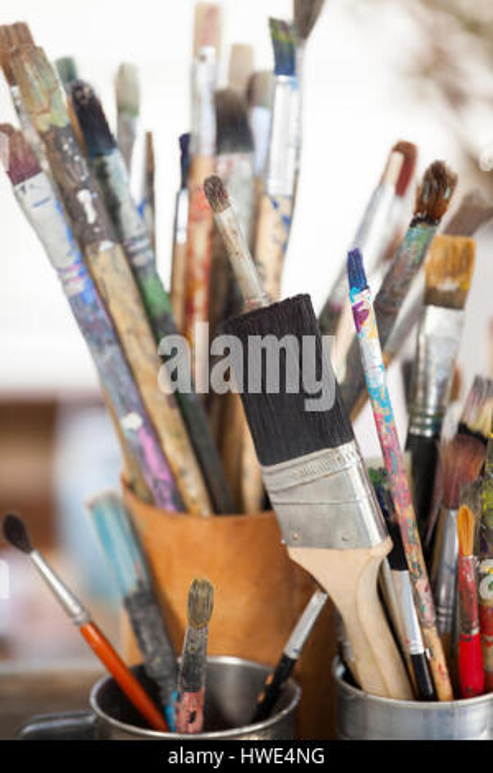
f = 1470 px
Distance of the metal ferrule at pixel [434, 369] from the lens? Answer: 64.9 centimetres.
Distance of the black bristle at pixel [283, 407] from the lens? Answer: 57.3 centimetres.
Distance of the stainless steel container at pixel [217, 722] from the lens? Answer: 65.8 centimetres.
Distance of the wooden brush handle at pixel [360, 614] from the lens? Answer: 59.1 centimetres.
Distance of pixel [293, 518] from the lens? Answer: 58.3 centimetres.
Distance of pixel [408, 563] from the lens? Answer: 58.6 centimetres.
